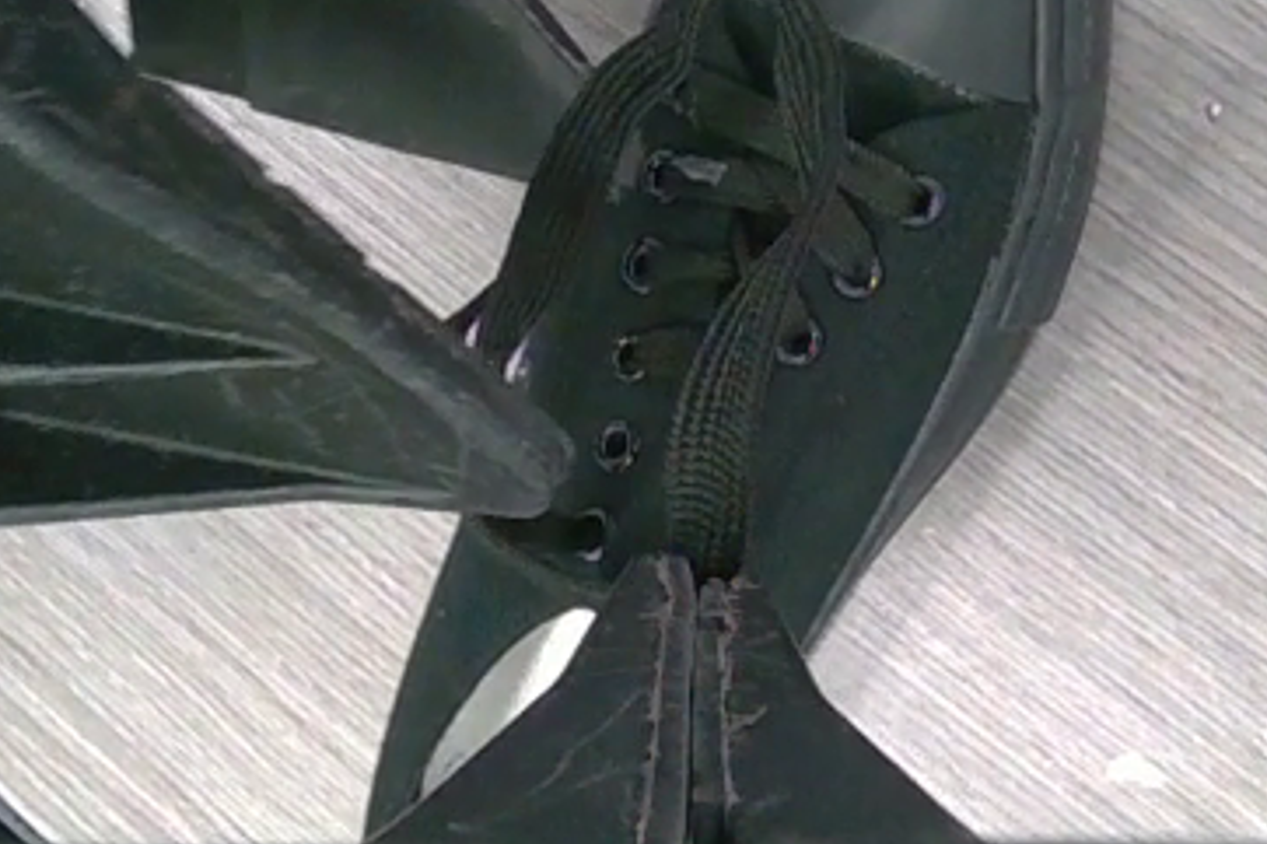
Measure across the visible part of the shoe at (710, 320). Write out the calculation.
Real span ≈ 9.3 cm
Edges: (526, 197), (939, 473)
Span in pixels = √((939 − 526)² + (473 − 197)²) = 497 px
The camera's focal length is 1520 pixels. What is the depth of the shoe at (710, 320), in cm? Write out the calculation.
Distance = focal length × real span / span in pixels = 1520 × 9.3 / 497 = 28.4 cm
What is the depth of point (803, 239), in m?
0.263
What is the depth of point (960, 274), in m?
0.271
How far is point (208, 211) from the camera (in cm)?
15.2
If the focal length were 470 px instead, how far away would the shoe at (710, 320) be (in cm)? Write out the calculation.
Distance = focal length × real span / span in pixels = 470 × 9.3 / 497 = 8.8 cm
